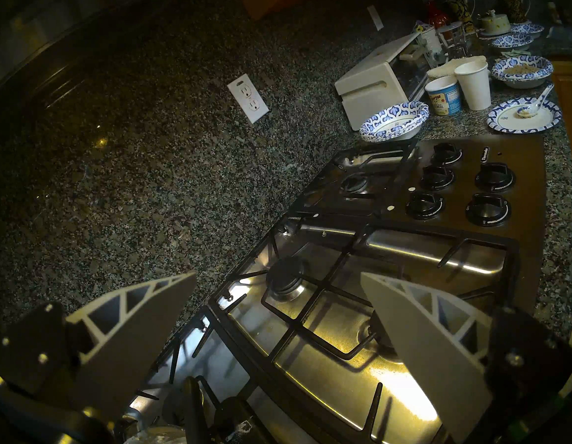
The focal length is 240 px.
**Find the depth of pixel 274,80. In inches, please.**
Close to 24.8 in.

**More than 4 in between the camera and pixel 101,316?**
No.

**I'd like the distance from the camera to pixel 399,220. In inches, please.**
It's roughly 16.4 in from the lens.

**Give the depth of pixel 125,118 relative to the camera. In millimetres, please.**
Depth: 430 mm.

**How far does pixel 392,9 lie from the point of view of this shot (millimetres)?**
It's roughly 980 mm from the lens.

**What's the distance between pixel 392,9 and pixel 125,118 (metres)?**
Approximately 1.318 m.

